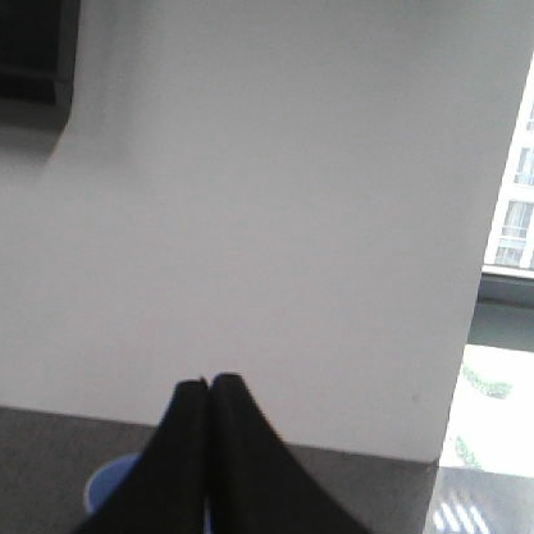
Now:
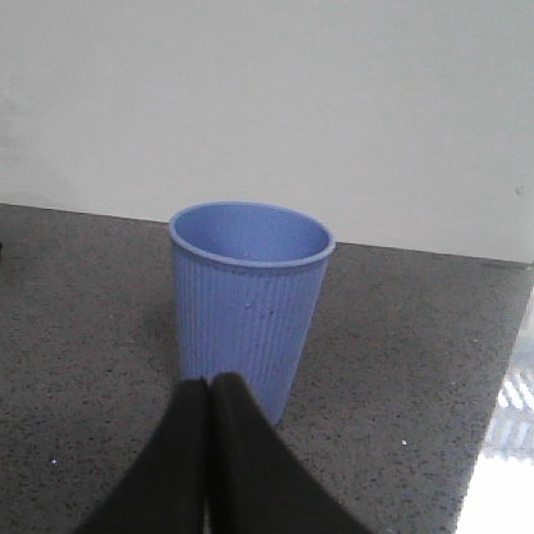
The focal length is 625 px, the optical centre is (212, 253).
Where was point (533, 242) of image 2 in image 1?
[431, 443]
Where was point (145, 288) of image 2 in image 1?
[64, 504]
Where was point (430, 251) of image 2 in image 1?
[340, 449]
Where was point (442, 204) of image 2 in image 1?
[348, 406]
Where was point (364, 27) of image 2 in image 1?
[274, 253]
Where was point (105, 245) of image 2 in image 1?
[28, 449]
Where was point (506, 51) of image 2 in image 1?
[395, 280]
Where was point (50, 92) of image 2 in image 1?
out of view
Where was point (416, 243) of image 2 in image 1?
[327, 442]
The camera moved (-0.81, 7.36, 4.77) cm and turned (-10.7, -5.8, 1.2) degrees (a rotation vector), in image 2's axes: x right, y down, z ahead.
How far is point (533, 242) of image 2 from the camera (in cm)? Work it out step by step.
Same point in image 1: (431, 443)
Lens distortion: small
Without the rotation = (431, 443) rotated by (10.7, 5.8, -1.2) degrees = (498, 321)
Parallax in y = 321 - 242 = 79 px
Pixels from centre = 321 - 253 = 68 px
Depth = (focal length × move down - pixels from centre × move ahead) / parallax = (625 × 7.36 - 68 × 4.77) / 79 = (4600 - 324.36) / 79 = 4275.64 / 79 = 54.1 cm
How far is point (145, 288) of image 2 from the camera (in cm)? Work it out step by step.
Same point in image 1: (64, 504)
Lens distortion: small
Without the rotation = (64, 504) rotated by (10.7, 5.8, -1.2) degrees = (139, 375)
Parallax in y = 375 - 288 = 87 px
Pixels from centre = 375 - 253 = 122 px
Depth = (focal length × move down - pixels from centre × move ahead) / parallax = (625 × 7.36 - 122 × 4.77) / 87 = (4600 - 581.94) / 87 = 4018.06 / 87 = 46.2 cm
